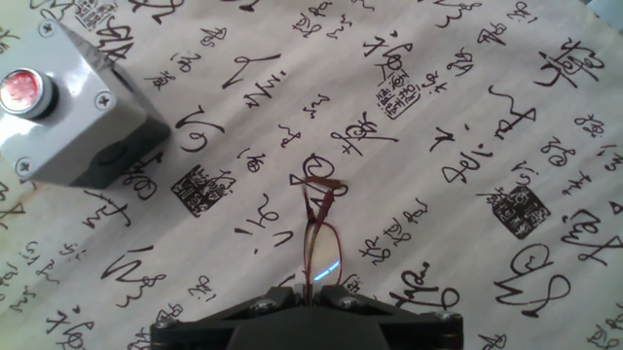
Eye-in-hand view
1. Tell me how far into the scene the surface at 565,36 sits, measured from the camera. Reply in plain English.
It's about 32 centimeters away.
2. Tell me how far into the scene the surface at 310,78 sits, measured from the camera. Reply in plain English.
It's about 33 centimeters away.
3. Tell me how far into the scene the surface at 128,261 sits, measured from the camera. Reply in plain English.
It's about 33 centimeters away.
4. Tell me how far into the scene the surface at 86,327 sits, measured from the camera. Reply in plain English.
It's about 32 centimeters away.
5. Tell me how far into the scene the surface at 38,261 sits, measured from the camera. Reply in plain English.
It's about 33 centimeters away.
6. Tell me how far into the scene the surface at 1,107 sits, measured from the camera. Reply in plain English.
It's about 26 centimeters away.
